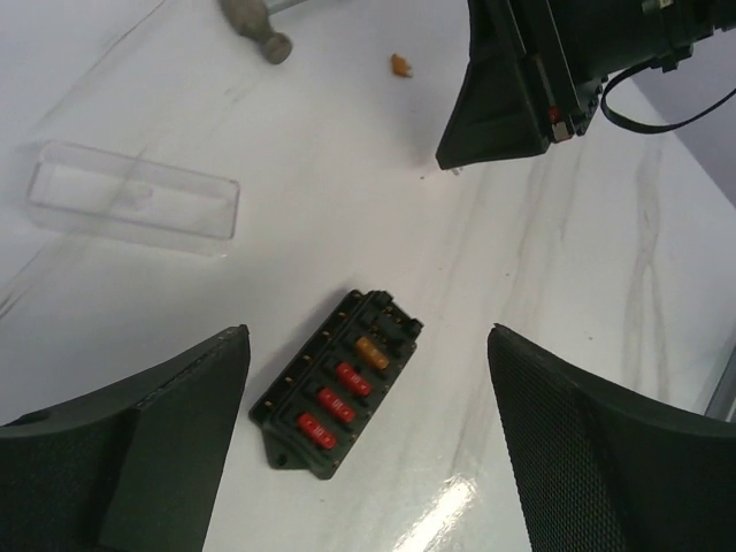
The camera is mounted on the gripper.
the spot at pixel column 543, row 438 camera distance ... 11 centimetres.
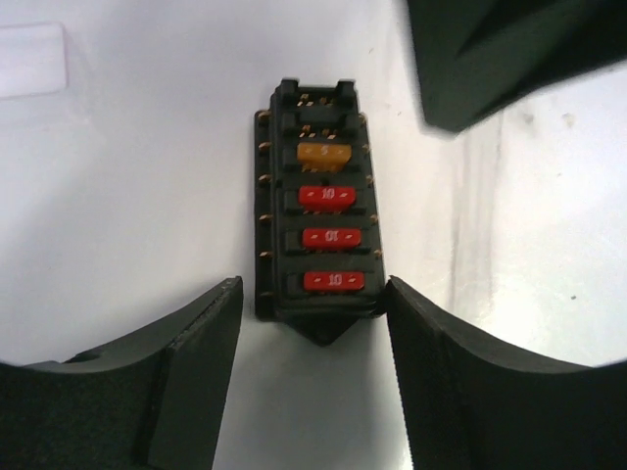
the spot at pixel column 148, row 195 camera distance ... 17 centimetres.
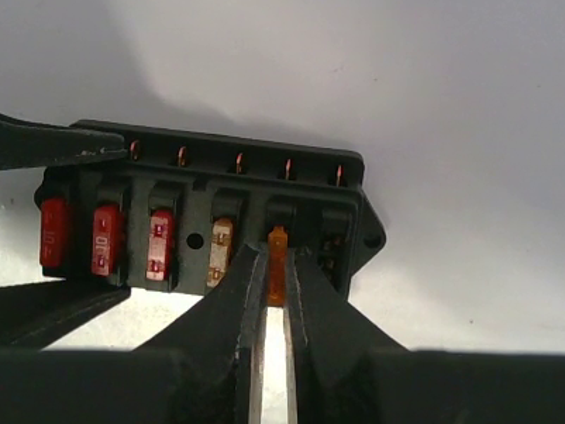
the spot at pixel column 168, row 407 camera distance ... 4 centimetres.
